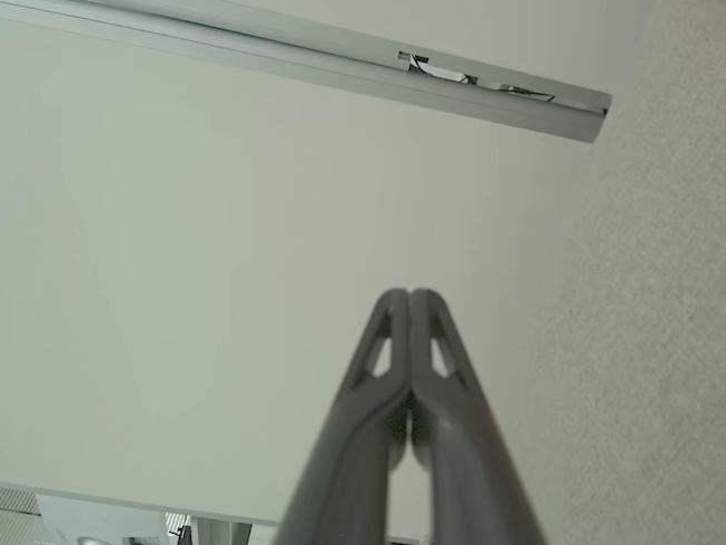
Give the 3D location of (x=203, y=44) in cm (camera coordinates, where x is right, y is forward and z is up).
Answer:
(-18.3, 65.4, 26.5)

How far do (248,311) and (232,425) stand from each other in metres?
0.29

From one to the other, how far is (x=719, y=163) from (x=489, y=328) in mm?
659

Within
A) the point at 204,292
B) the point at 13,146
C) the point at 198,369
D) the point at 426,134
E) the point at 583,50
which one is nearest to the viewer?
the point at 583,50

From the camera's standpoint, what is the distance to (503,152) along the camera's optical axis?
68.9 centimetres

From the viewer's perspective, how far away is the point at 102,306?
2.987 feet

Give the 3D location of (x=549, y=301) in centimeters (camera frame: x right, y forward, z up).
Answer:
(13.5, 38.6, -2.0)

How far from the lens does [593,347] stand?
0.30 meters

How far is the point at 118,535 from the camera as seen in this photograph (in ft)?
4.98

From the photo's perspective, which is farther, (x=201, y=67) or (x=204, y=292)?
(x=204, y=292)

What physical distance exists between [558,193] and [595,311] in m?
0.45

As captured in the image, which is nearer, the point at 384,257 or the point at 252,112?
the point at 252,112

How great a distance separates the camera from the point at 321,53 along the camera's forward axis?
2.133 ft

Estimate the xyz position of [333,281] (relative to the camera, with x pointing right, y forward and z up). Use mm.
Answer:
(-42, 834, -12)

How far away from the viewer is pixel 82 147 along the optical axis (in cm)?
75.1

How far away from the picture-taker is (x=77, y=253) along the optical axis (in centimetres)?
85.4

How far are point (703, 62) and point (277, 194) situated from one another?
1.911ft

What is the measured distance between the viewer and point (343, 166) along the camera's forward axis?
72.5cm

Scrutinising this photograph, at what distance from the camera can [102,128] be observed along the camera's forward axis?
732 mm

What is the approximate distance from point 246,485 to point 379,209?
71.9cm

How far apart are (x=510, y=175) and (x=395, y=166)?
0.15 meters

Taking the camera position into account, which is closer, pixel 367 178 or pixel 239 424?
pixel 367 178

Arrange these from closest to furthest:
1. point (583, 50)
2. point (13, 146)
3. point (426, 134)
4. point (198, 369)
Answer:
1. point (583, 50)
2. point (426, 134)
3. point (13, 146)
4. point (198, 369)
